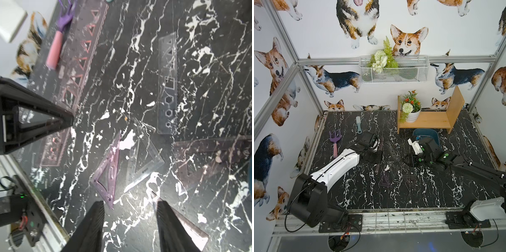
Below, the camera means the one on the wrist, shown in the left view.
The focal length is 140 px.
Question: Which way should I jog the tool to line it up with the large smoky set square @ (218, 147), left or right? Answer in a sentence.
Answer: To grasp the large smoky set square @ (218, 147), the jaws have to slide right.

Question: Which way should I jog the tool to line it up with the purple set square @ (113, 170), left or right? Answer in a sentence.
Answer: To grasp the purple set square @ (113, 170), the jaws have to slide left.

Question: Which way should I jog the tool to line it up with the long pink-tinted ruler @ (83, 47), left or right? Answer in a sentence.
Answer: To grasp the long pink-tinted ruler @ (83, 47), the jaws have to slide left.

